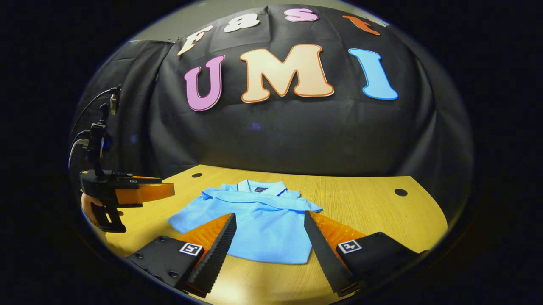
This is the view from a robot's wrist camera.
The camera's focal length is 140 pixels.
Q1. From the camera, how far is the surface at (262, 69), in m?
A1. 0.442 metres.

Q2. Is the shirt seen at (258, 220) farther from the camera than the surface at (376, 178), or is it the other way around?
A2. The surface at (376, 178).

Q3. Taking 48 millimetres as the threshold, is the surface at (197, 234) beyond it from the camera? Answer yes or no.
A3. Yes.

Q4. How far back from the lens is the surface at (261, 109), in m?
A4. 0.502 metres.

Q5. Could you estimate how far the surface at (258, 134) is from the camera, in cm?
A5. 53.9 centimetres.

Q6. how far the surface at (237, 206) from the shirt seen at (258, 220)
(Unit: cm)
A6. 8.7 centimetres.

